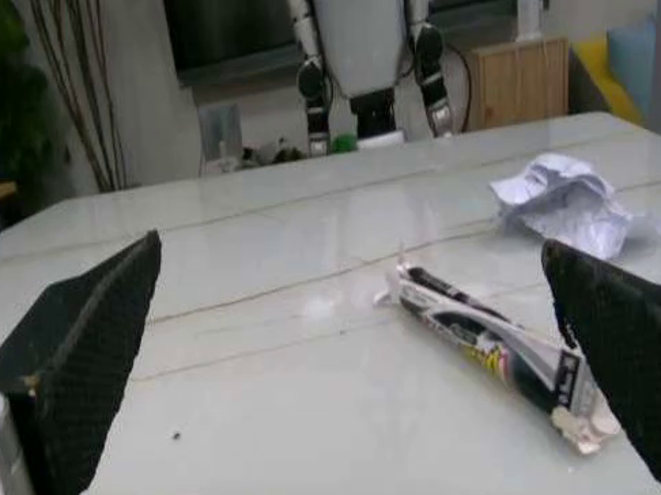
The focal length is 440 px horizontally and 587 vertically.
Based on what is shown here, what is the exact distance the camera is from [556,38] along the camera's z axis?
79.33 inches

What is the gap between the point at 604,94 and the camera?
1.911 metres

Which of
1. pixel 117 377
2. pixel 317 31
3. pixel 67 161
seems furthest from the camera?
pixel 67 161

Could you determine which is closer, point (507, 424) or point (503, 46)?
point (507, 424)

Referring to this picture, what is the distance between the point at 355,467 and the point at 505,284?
0.212 metres

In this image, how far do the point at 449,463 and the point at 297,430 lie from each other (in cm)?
10.1

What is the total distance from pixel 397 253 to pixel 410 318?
0.120 metres

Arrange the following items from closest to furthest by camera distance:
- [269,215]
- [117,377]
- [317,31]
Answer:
[117,377] → [269,215] → [317,31]

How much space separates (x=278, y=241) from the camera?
602 mm

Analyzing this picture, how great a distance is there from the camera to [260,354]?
387 millimetres

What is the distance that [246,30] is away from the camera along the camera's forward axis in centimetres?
236.6

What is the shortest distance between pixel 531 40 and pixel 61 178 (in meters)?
2.920

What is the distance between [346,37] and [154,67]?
6.653ft

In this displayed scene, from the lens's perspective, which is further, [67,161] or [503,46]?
[67,161]

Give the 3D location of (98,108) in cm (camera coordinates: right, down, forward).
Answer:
(-142.9, -64.4, 261.7)

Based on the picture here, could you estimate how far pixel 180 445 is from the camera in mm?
309

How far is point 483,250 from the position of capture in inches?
18.74

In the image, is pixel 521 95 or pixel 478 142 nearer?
pixel 478 142

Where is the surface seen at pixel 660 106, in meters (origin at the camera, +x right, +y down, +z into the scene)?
(1.081, -0.347, 1.500)

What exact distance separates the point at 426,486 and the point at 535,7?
2.212m

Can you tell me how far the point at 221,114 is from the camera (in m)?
2.084

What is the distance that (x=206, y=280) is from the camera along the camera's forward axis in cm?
53.3

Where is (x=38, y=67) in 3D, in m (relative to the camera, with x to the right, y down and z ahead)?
(-1.804, -0.835, 2.591)
